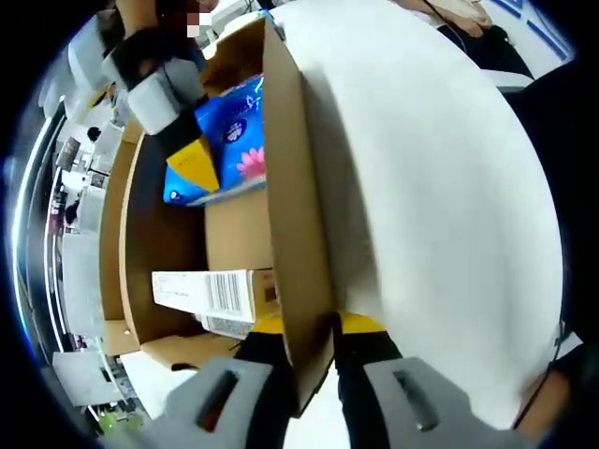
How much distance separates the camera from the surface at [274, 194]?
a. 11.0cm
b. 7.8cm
b. 7.8cm
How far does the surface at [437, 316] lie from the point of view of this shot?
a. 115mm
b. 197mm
a. 115mm
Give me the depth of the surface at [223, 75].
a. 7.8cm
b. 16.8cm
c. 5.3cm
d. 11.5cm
b. 16.8cm
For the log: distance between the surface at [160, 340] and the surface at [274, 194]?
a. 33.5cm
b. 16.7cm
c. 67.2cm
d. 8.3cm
b. 16.7cm
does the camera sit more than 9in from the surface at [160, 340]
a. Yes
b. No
b. No
